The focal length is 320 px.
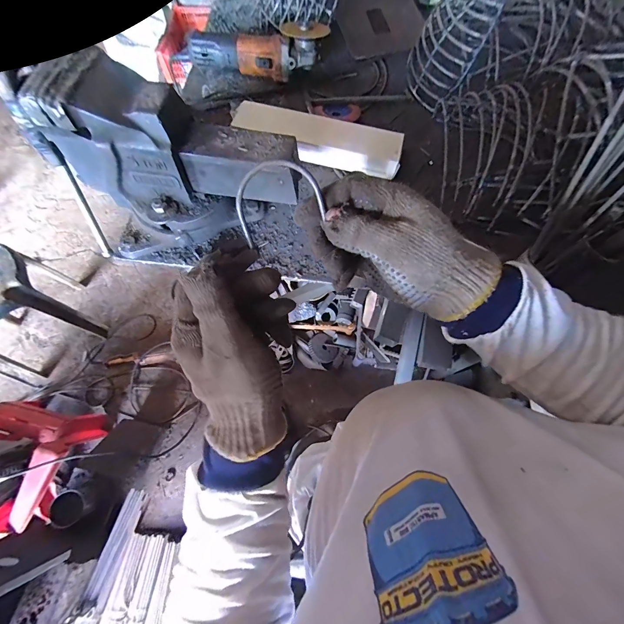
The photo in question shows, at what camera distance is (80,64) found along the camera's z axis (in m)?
0.369

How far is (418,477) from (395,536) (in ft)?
0.166

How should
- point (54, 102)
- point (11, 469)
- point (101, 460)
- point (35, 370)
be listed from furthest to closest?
point (35, 370) > point (101, 460) > point (11, 469) > point (54, 102)

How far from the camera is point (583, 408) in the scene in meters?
0.275

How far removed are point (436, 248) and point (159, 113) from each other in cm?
37.2

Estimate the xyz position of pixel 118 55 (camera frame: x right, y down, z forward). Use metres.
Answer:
(-0.927, -1.229, 1.518)

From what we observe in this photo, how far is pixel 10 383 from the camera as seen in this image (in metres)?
1.291

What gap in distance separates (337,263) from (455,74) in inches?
22.98

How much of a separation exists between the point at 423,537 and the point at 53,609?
933mm

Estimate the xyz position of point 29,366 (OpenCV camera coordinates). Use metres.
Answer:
(-1.168, 0.228, 1.310)

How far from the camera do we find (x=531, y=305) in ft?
0.797

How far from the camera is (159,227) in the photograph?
49.6 centimetres

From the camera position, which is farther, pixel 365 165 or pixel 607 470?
pixel 365 165

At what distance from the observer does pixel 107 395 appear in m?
1.293

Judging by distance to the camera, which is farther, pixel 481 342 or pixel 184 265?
pixel 184 265

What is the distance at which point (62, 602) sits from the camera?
68.9 cm

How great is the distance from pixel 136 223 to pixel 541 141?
614 mm

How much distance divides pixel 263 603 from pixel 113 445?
4.128 ft

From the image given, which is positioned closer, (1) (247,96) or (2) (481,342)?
(2) (481,342)

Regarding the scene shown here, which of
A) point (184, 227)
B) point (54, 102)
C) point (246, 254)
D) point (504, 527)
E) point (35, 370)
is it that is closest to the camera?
point (504, 527)

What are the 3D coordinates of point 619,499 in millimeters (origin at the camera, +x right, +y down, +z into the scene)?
(164, 100, 169)

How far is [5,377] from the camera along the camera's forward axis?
4.285 ft

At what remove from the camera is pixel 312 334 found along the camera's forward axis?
130.2cm
